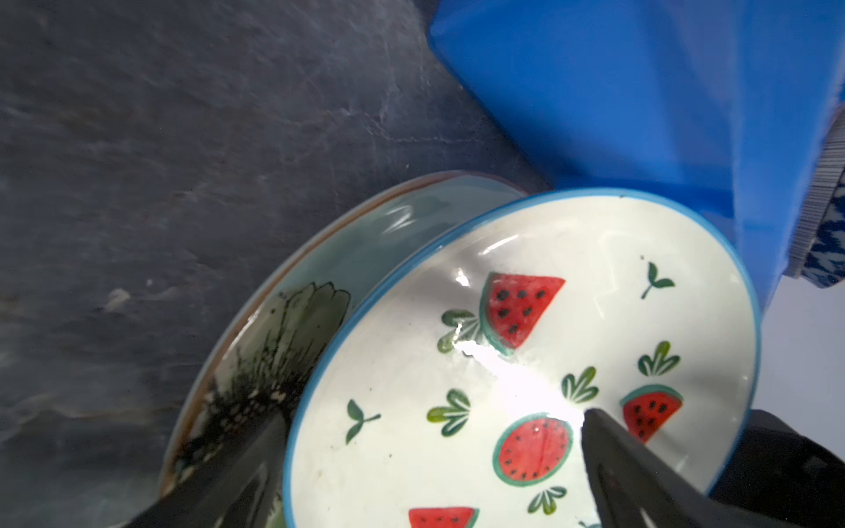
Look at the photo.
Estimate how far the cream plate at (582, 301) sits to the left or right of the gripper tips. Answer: About 6 cm right.
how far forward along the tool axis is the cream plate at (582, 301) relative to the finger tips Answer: Looks like 3 cm.
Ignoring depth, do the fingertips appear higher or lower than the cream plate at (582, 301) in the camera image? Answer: The fingertips are lower in the camera image.
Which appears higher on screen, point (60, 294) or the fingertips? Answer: In the shot, point (60, 294) appears higher than the fingertips.
